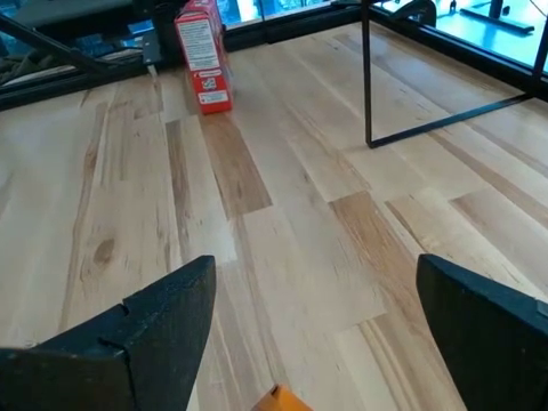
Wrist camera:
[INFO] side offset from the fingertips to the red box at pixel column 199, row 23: 0.111 meters left.
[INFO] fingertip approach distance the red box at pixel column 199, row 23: 0.372 meters.
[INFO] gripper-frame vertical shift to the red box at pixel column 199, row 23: 0.102 meters up.
